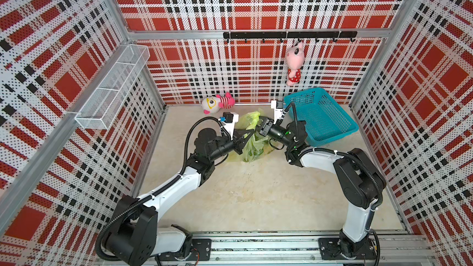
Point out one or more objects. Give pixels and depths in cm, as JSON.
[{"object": "black hook rail", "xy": [316, 35], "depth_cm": 89.4}, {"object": "white wire mesh shelf", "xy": [99, 112], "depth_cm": 69.5}, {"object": "pink hanging plush toy", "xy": [294, 56], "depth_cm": 92.3}]
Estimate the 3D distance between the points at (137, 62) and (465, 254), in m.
1.323
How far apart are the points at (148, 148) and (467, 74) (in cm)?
134.8
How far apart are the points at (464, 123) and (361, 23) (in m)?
0.549
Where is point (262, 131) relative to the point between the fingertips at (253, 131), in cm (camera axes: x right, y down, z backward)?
3.1, 0.0, 1.8
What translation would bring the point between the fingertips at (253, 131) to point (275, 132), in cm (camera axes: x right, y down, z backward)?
8.2, 0.4, 0.5
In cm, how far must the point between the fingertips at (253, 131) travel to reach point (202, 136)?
21.7
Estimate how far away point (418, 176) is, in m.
0.797
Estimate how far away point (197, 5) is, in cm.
83.6
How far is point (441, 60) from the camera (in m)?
0.699
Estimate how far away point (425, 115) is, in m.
0.754
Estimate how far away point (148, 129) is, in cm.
112.9
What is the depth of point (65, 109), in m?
0.624
